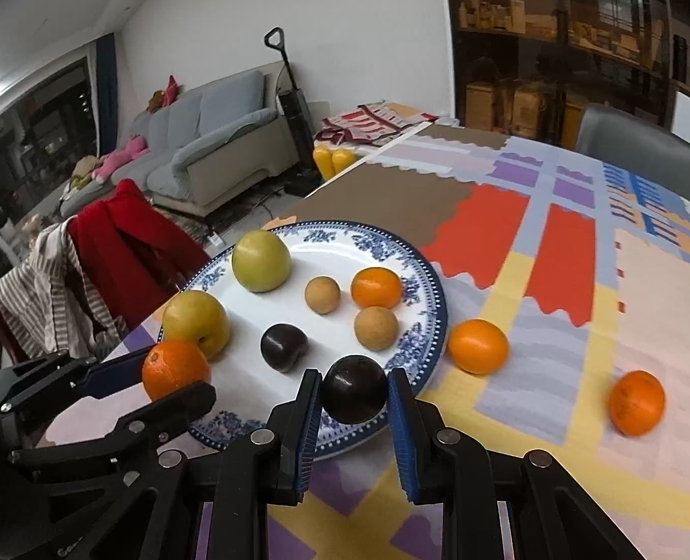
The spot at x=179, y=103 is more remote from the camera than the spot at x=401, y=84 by 91 cm.
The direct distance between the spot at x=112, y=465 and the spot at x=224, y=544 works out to 7 cm.
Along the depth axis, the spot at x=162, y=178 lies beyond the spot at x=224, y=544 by 171 cm.
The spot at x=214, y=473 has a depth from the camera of 6 cm.
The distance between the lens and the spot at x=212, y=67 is 201 cm.
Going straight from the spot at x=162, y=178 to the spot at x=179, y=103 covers 117 cm.
